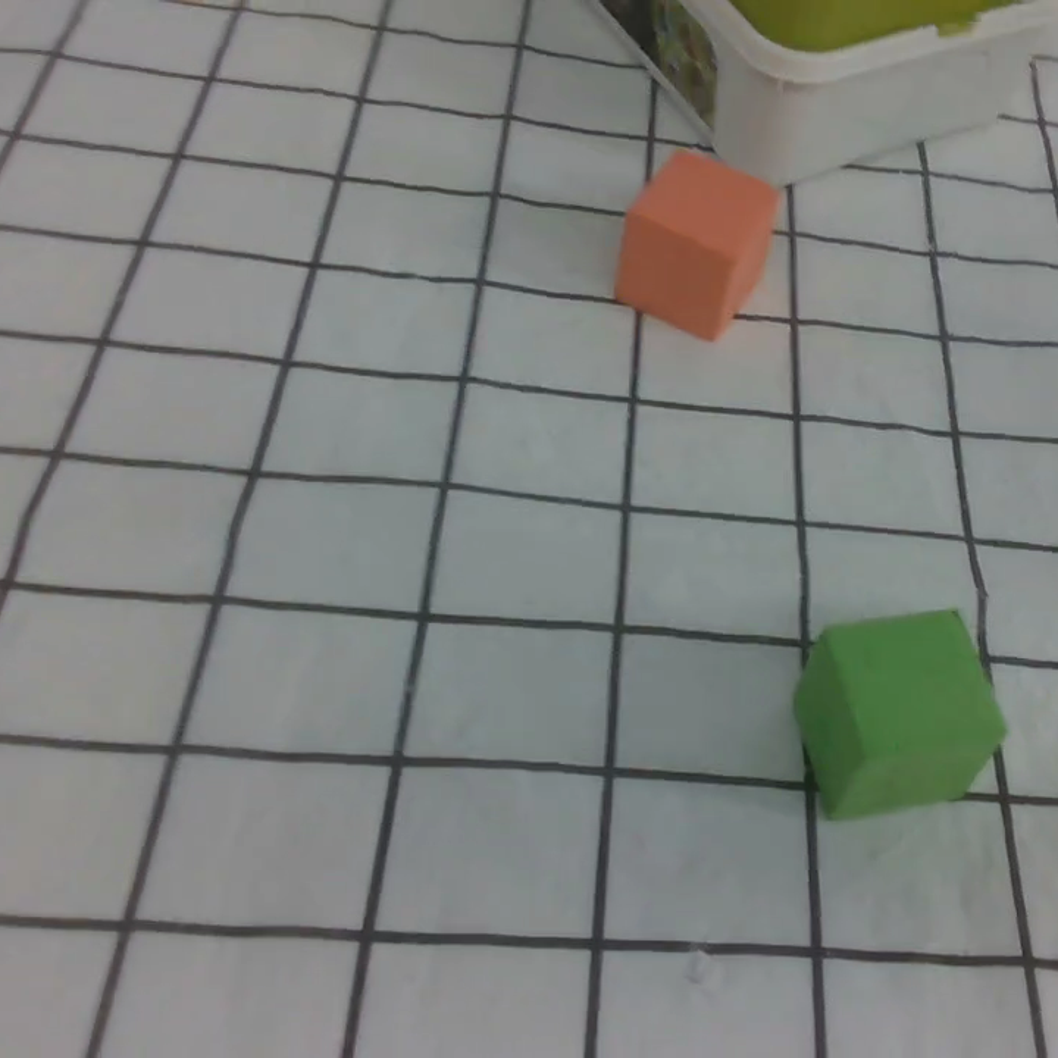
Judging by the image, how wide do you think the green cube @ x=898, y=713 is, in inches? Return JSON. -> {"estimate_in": 1.8}
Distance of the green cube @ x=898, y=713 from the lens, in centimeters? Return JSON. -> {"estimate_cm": 29.0}
